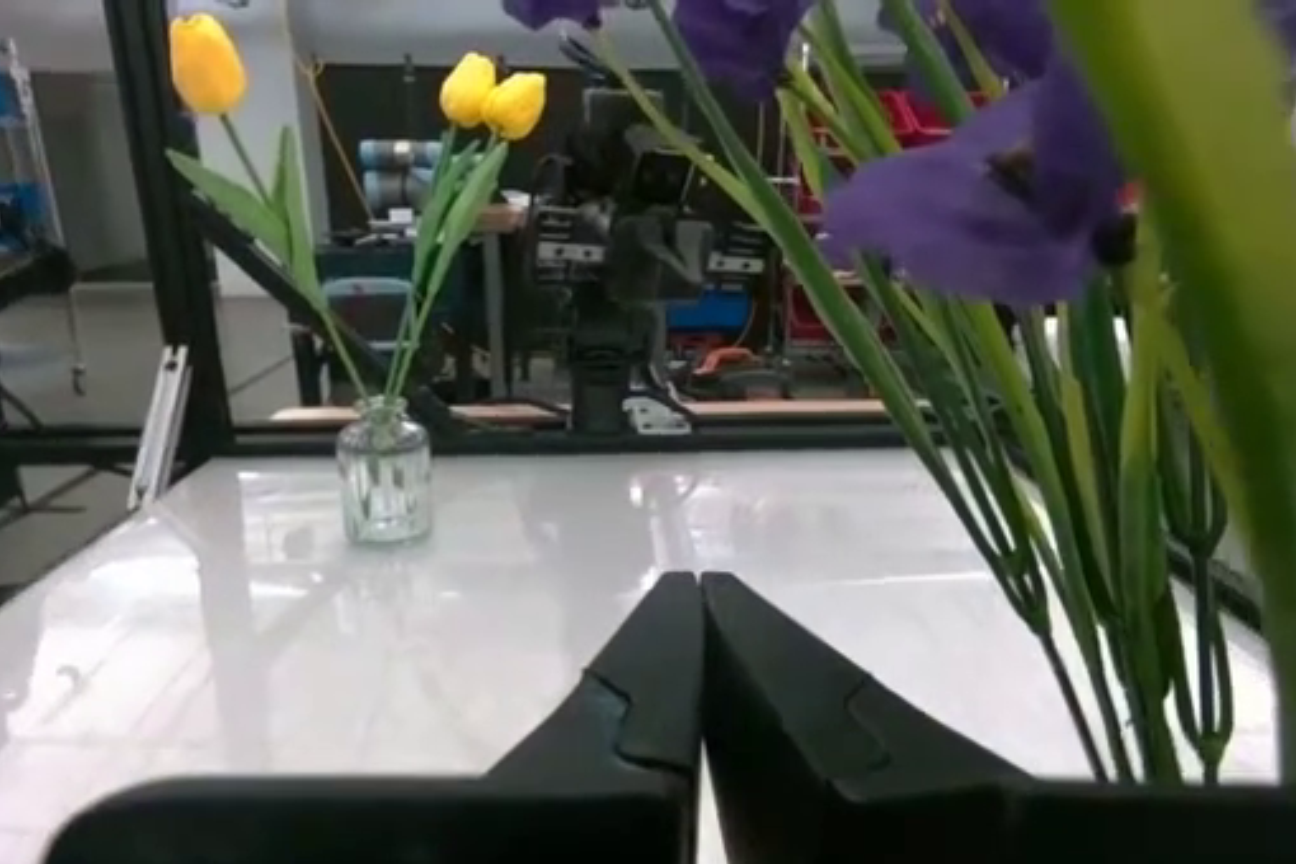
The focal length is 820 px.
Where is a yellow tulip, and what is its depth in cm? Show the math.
Location: (204, 62)
Edge pixels: (171, 73), (240, 56)
Size in pixels = sqrt((240 - 171)**2 + (73 - 56)**2) = 71 px
Real size ~ 3.5 cm
Distance from the camera = focal length * real size / size in pixels = 820 * 3.5 / 71 = 40.4 cm
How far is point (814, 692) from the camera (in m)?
0.071
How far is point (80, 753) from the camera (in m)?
0.357
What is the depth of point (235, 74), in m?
0.423
